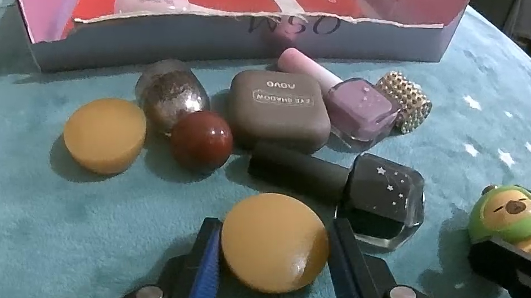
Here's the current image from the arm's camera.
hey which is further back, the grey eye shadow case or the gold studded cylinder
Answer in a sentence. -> The gold studded cylinder, it's more distant.
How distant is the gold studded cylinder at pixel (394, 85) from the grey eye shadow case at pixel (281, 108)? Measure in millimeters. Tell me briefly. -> Looks like 75 millimetres.
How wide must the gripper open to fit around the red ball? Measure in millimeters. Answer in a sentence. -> I'd estimate 26 millimetres.
